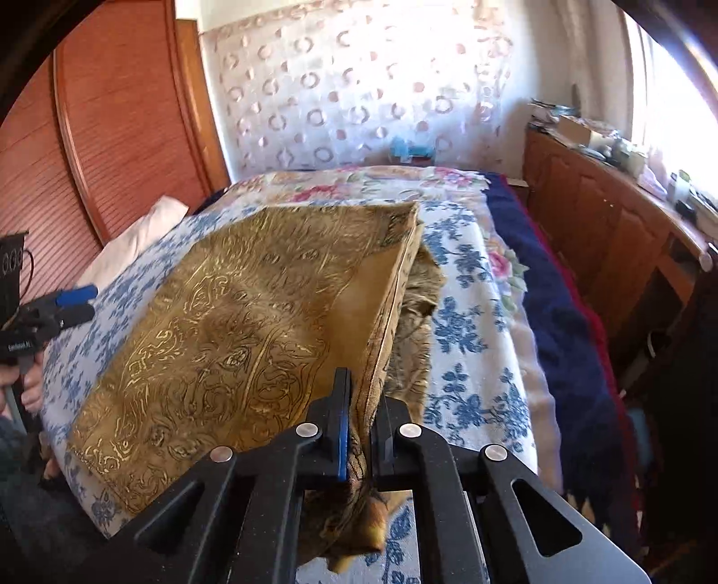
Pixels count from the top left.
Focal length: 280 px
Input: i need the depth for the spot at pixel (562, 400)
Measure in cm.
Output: 38.9cm
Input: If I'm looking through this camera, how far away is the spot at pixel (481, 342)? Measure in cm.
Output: 17.8cm
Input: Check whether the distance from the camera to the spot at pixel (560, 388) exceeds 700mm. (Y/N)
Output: N
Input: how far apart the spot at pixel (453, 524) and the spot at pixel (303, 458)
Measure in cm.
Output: 4.4cm
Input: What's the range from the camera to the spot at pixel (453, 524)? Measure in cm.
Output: 4.1cm
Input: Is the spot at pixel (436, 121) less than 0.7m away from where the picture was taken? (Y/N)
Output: N
